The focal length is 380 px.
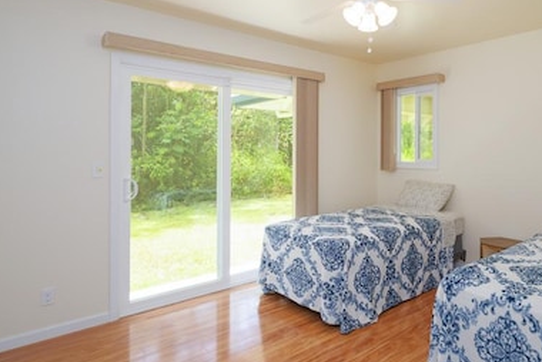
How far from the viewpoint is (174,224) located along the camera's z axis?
362cm

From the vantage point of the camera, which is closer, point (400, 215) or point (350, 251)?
point (350, 251)

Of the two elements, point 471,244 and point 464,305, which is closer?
point 464,305

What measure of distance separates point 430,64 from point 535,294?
10.1 feet

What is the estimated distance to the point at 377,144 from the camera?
4.80 m

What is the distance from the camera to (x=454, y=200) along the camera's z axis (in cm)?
397

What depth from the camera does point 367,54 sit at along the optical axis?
4298 mm

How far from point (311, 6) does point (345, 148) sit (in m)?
2.02

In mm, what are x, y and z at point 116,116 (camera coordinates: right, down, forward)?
(-1180, -525, 3210)

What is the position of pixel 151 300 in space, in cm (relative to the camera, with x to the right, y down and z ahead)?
(-95, 98, 349)

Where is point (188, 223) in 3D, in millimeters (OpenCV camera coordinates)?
(-709, 365, 3687)

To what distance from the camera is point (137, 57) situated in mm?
3249

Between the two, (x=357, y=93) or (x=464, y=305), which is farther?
(x=357, y=93)

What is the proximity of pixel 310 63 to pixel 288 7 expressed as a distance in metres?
1.24

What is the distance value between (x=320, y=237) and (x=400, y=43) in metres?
2.24

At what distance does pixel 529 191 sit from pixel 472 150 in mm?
695

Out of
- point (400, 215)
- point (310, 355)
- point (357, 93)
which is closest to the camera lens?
point (310, 355)

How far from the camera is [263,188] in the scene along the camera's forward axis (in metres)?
4.09

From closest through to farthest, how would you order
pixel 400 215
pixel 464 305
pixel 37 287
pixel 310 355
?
pixel 464 305, pixel 310 355, pixel 37 287, pixel 400 215

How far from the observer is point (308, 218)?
3594mm

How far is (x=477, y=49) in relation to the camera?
362 cm

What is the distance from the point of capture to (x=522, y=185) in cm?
336

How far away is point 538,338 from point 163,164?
116 inches
